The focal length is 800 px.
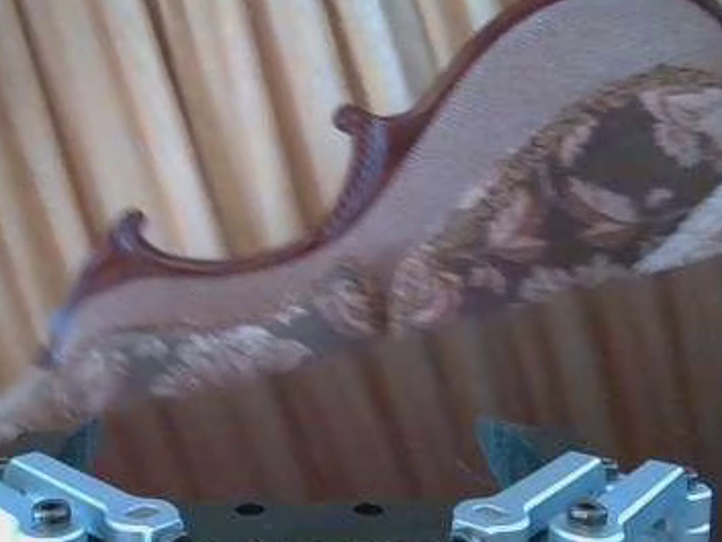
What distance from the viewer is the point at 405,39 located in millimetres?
2221

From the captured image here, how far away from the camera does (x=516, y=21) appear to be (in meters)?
1.719

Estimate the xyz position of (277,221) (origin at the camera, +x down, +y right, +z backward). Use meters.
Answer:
(-0.148, -0.252, -2.375)

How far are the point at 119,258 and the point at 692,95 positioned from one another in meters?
1.237

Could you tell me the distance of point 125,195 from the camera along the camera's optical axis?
235.2 cm

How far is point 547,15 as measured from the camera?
1709 millimetres

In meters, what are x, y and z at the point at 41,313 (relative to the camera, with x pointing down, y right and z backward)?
(0.137, -1.012, -2.441)

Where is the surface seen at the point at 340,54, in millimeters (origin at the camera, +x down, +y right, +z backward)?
(-610, -60, -2242)

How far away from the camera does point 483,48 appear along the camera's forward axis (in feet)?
5.675

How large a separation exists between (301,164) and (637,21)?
100.1cm

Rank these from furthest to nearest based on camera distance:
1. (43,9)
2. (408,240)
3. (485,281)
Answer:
1. (43,9)
2. (408,240)
3. (485,281)

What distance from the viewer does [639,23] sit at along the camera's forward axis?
5.494 feet

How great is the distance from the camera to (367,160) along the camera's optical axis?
179.9 centimetres

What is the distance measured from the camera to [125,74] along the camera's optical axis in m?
2.279

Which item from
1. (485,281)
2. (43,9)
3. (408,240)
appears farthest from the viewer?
(43,9)

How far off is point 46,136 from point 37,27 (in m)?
0.322

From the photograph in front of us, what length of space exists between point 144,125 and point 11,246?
0.586 metres

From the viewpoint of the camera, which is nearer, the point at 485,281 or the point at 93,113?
the point at 485,281

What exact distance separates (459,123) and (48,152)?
1.300 m

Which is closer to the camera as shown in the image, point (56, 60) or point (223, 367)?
point (223, 367)

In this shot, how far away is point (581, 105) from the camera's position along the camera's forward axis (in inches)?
59.55

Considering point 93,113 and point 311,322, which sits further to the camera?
point 93,113

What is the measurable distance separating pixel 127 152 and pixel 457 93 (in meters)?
1.077
